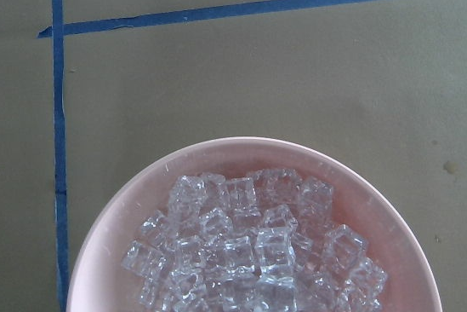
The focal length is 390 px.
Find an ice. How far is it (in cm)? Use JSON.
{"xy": [275, 292], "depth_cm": 25.7}
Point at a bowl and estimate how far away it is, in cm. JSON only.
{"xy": [102, 286], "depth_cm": 25.2}
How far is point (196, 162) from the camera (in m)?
0.244
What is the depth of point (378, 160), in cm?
30.8
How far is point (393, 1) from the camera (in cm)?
31.9
